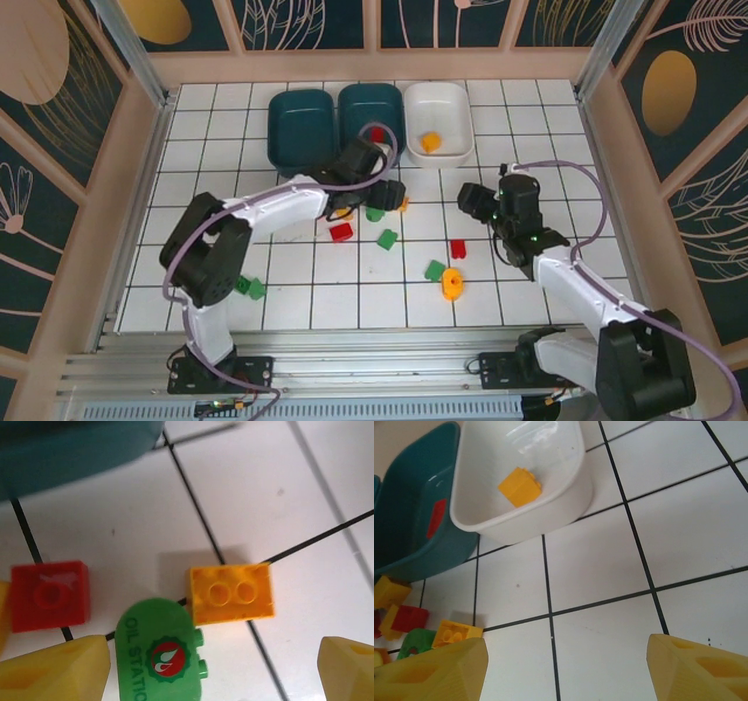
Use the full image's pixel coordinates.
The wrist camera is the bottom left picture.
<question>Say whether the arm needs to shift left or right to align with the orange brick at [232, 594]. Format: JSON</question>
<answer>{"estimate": "right"}</answer>
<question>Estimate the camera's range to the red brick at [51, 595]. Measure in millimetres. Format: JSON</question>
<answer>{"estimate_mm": 137}</answer>
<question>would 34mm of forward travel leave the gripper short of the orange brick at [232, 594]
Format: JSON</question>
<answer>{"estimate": true}</answer>
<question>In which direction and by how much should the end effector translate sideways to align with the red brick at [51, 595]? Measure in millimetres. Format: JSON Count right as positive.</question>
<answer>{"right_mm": -80}</answer>
